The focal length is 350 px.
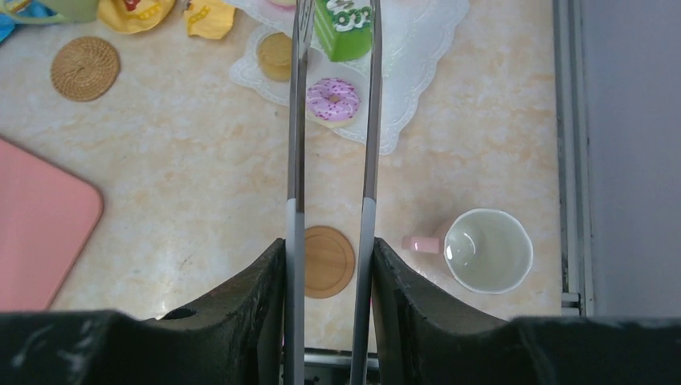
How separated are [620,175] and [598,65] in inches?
6.30

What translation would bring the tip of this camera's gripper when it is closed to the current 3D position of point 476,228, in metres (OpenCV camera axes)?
(0.163, 0.020, 0.258)

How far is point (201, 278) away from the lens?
1.482 feet

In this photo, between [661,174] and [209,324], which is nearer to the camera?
[209,324]

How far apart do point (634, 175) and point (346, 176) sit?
1.127ft

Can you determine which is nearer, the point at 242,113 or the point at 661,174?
the point at 661,174

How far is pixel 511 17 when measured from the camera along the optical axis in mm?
483

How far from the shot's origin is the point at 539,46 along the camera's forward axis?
1.557 feet

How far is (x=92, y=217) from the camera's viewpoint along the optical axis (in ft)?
1.52

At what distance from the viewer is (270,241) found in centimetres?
45.4

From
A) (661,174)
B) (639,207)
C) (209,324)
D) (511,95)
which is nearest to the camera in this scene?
(209,324)

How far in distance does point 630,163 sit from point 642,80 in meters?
0.10

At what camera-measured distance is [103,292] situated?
0.46 m

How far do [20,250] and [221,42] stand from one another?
39.5 centimetres

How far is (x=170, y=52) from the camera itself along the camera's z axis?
1.636 ft

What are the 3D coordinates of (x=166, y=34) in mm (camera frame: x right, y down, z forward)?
(-255, -234, 503)

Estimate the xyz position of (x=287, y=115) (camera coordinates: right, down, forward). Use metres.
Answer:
(-0.074, -0.109, 0.477)

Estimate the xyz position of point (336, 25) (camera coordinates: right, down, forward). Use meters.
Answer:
(-0.003, -0.145, 0.296)

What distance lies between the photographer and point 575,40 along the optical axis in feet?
1.60

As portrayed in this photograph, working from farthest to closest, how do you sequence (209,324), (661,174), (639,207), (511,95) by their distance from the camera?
(511,95), (639,207), (661,174), (209,324)

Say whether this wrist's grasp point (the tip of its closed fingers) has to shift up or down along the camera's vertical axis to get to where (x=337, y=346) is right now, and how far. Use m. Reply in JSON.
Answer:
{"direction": "down", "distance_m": 0.169}

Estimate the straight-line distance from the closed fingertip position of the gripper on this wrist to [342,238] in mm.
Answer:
298

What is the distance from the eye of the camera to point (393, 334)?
8.3cm

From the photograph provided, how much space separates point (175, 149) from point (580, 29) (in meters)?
0.60

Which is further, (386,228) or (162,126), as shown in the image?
(162,126)

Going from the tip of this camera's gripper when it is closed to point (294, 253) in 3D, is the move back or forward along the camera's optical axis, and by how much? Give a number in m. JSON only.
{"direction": "back", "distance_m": 0.024}

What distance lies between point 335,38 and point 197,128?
0.27 metres
